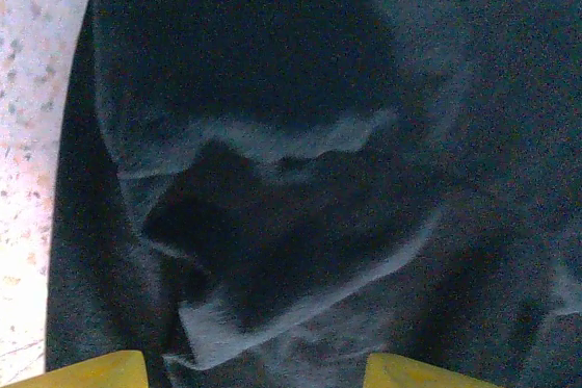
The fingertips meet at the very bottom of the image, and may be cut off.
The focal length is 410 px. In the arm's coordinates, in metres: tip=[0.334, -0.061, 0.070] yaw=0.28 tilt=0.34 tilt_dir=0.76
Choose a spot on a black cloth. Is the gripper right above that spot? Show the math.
Black cloth: at (319, 172)
Where the gripper would land: (211, 278)
Error right in the picture ≈ 0.041 m
Error up in the picture ≈ 0.034 m
Picture right, in the arm's axes = (cos(yaw), sin(yaw)) = (cos(0.28), sin(0.28)) = (0.961, 0.276)
Picture up, in the arm's axes = (-sin(yaw), cos(yaw)) = (-0.276, 0.961)
Move = error right × picture right + error up × picture up = 0.041 × (0.961, 0.276) + 0.034 × (-0.276, 0.961) = (0.030, 0.044) m
Target = tip + move = (0.334, -0.061) + (0.030, 0.044) = (0.364, -0.017) m
Distance to move = √(0.030² + 0.044²) = 0.053 m
Lined up (within 0.02 m)? 0.053 ≥ 0.02, so no
